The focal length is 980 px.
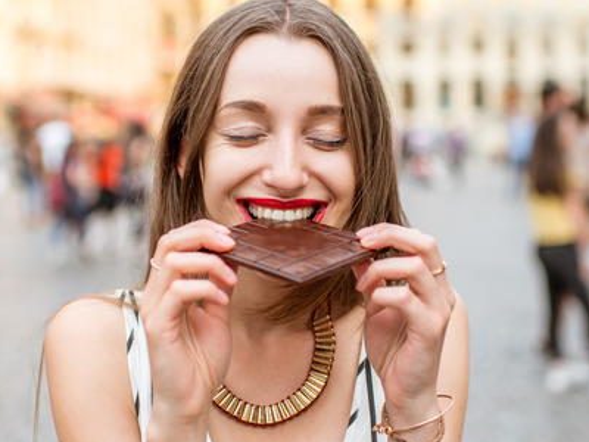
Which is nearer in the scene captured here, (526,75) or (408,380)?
(408,380)

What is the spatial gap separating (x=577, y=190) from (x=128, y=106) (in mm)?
40854

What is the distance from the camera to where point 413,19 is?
250 ft

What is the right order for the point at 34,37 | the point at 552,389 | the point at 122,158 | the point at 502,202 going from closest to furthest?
the point at 552,389
the point at 122,158
the point at 502,202
the point at 34,37

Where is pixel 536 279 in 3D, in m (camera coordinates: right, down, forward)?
(2.81, 0.68, 11.36)

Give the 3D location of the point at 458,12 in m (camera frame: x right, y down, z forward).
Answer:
(12.61, -15.98, 75.66)

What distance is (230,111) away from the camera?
5.71 feet

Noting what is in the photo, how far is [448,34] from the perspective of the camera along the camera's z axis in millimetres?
75917

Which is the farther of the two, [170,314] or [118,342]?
[118,342]

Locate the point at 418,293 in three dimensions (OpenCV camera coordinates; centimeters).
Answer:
(20, 12, 158)

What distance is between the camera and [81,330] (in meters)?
1.79

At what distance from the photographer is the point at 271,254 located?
1.52 meters

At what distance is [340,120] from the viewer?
176cm

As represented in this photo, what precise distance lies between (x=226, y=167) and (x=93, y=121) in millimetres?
28186

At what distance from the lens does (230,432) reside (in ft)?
5.89

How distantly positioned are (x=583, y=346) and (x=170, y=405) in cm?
687

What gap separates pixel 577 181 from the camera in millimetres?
6707

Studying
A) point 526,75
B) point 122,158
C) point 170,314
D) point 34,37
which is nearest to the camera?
point 170,314

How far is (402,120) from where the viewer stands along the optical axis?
7231 centimetres

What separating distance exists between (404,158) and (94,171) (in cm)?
1806

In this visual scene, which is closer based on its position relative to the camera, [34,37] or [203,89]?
[203,89]

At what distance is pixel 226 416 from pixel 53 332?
1.16 feet

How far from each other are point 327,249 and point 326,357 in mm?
356
